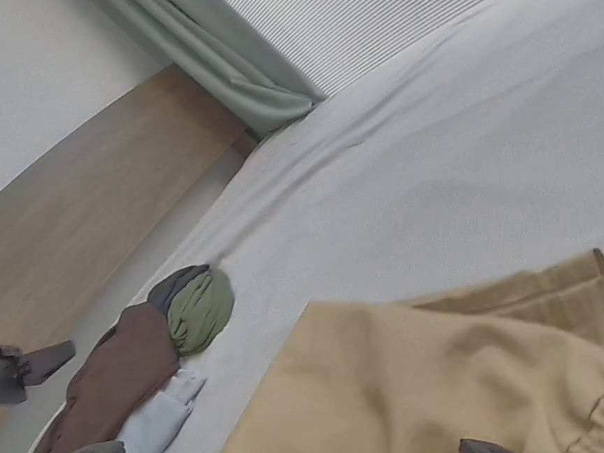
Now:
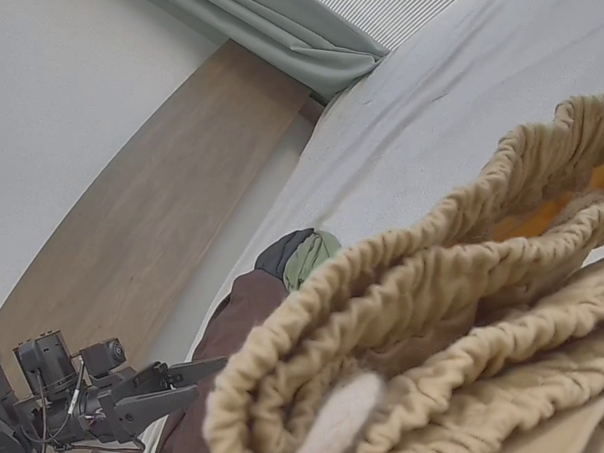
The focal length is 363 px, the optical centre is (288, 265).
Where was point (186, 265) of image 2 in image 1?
[88, 287]
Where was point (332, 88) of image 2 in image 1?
[267, 126]
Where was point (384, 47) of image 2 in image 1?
[323, 93]
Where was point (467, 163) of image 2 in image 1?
[361, 214]
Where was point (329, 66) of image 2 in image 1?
[266, 104]
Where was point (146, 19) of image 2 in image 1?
[94, 29]
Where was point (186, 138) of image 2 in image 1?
[109, 155]
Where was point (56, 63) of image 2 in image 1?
out of view
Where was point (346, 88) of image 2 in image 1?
[280, 128]
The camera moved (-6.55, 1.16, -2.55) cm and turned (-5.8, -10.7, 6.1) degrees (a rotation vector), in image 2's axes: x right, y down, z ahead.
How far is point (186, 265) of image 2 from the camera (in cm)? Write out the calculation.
In image 1: (88, 287)
Lens distortion: too large to triangulate
Depth by eye ~ 101.8 cm
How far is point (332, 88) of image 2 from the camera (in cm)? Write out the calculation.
In image 1: (267, 126)
Lens distortion: too large to triangulate
Depth by eye ~ 123.1 cm
